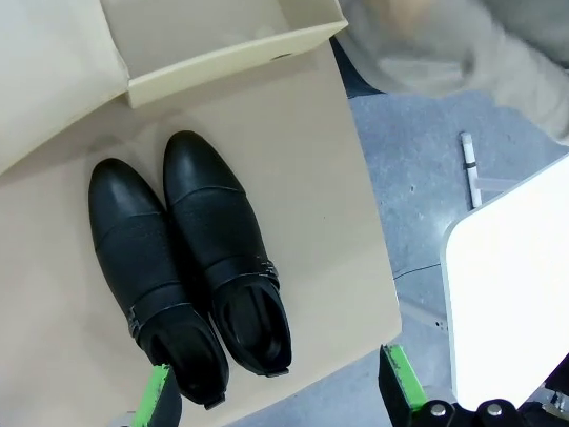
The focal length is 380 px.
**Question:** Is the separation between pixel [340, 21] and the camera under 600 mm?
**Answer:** yep

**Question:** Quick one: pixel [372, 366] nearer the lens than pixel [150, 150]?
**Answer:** nope

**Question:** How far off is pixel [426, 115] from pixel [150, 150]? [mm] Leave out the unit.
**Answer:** 1477

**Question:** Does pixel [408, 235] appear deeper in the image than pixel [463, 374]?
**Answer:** yep

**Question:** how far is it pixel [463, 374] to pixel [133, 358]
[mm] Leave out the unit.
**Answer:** 581

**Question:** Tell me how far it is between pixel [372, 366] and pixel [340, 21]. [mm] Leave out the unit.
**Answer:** 1612

